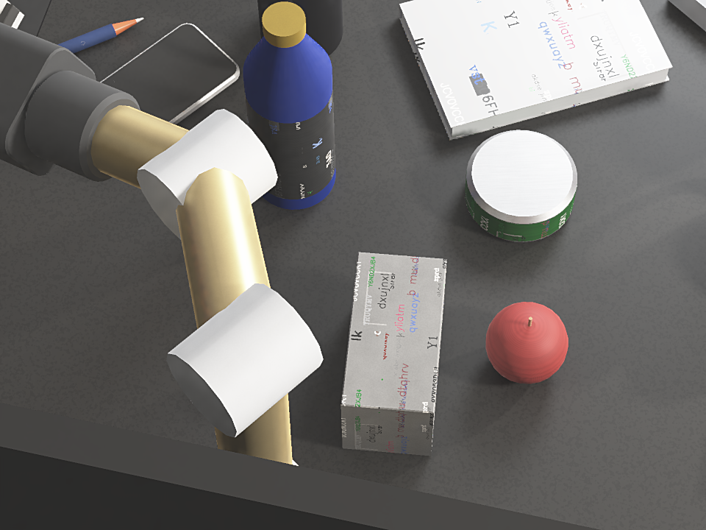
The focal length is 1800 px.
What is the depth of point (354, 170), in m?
1.42
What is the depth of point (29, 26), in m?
2.29
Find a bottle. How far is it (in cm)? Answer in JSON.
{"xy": [292, 107], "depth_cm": 127.8}
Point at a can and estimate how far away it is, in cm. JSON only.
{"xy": [521, 185], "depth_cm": 136.5}
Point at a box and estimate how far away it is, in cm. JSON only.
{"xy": [393, 354], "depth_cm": 125.2}
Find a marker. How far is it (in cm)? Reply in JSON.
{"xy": [97, 36], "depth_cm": 147.0}
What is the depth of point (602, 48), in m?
1.45
